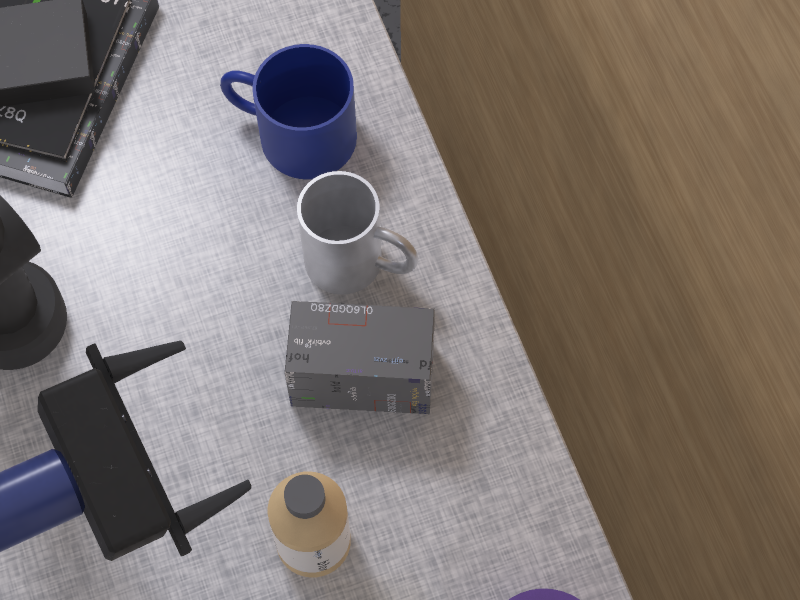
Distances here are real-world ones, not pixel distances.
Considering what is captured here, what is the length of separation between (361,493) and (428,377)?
11.6 centimetres

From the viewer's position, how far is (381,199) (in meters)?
1.464

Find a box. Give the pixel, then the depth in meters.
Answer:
(360,357), 1.321 meters

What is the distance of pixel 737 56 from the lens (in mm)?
1110

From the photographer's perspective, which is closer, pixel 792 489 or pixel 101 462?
pixel 101 462

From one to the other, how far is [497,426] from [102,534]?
1.684 feet

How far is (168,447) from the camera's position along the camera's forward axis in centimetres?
137.1

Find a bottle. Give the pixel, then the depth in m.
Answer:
(310, 524), 1.237 m

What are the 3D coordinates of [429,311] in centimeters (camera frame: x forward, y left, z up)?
(133.7, -2.4, -0.9)

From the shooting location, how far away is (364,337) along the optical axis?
1.328 metres

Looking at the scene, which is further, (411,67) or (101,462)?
(411,67)

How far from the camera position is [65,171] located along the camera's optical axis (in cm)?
144.8

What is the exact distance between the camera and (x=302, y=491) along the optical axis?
4.027 ft

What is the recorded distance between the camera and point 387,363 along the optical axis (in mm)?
1318

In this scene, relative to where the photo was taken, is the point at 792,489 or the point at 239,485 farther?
the point at 792,489

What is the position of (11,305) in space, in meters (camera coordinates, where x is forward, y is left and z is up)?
(1.338, 0.311, -0.004)

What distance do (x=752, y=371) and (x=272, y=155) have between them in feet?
1.498

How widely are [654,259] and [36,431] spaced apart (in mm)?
541

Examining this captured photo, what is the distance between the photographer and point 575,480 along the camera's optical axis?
1.356 metres
